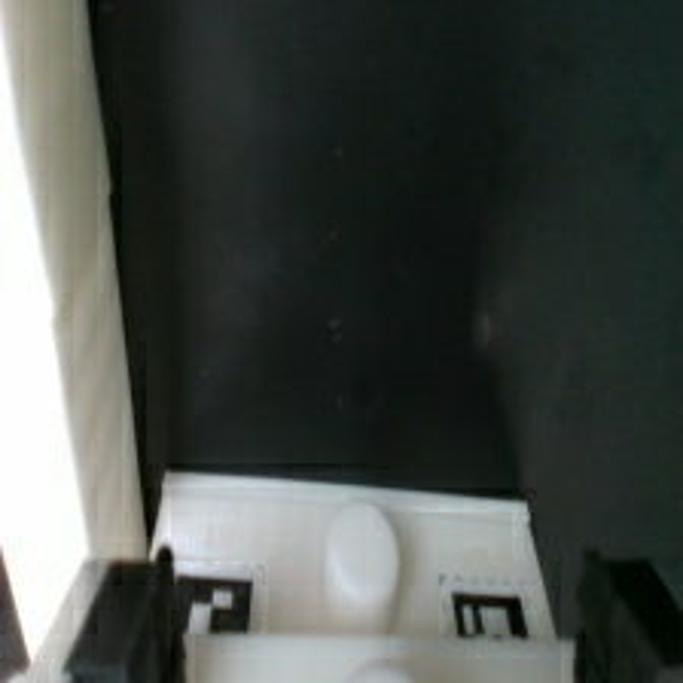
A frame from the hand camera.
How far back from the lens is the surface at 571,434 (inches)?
about 5.7in

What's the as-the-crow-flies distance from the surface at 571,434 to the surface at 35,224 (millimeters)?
about 138mm

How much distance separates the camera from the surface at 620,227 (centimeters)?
about 12.2cm

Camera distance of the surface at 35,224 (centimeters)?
about 8.5cm

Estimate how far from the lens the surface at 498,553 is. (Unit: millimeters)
about 145mm

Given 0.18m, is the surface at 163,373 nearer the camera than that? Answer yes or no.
yes

